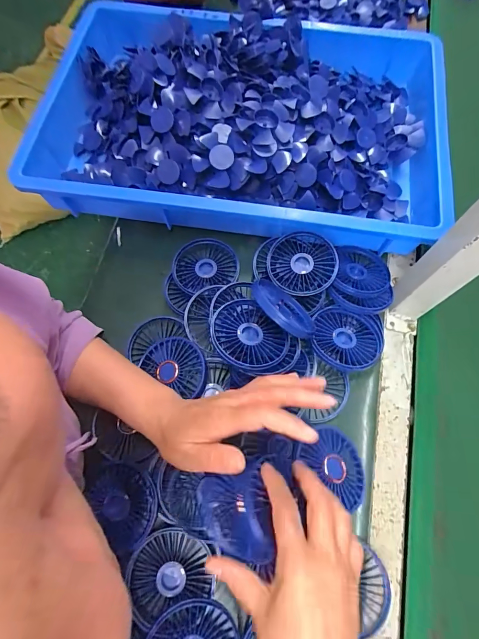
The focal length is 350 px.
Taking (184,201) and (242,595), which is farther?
(184,201)

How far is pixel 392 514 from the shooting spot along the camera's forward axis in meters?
0.386

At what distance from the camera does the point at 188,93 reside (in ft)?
1.469

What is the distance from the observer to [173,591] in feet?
1.157

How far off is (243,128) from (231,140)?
0.020 meters

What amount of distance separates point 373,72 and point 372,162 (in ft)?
0.605

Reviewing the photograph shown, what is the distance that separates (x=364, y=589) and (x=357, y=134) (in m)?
0.563

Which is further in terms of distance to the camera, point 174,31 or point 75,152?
point 75,152

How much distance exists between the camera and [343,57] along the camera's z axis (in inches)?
21.80

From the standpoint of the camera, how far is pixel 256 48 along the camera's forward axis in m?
0.490

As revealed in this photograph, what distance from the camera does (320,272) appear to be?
453mm

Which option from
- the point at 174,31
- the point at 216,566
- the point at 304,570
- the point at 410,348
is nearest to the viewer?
the point at 304,570

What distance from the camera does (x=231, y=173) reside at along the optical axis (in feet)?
1.439

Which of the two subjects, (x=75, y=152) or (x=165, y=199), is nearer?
(x=165, y=199)

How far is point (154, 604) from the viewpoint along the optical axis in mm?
362

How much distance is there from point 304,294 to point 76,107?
0.491 m

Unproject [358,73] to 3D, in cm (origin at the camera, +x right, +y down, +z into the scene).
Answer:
(19.6, -40.7, 56.6)

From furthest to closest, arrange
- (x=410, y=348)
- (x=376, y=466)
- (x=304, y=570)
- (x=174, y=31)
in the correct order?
(x=174, y=31) → (x=410, y=348) → (x=376, y=466) → (x=304, y=570)

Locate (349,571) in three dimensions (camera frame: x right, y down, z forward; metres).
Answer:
(0.084, 0.193, 0.272)

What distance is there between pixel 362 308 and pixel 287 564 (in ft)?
0.930

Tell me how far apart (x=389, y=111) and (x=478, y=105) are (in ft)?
2.318

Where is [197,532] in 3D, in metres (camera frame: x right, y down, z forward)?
(-0.044, 0.220, 0.368)

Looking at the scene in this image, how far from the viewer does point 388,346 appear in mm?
448
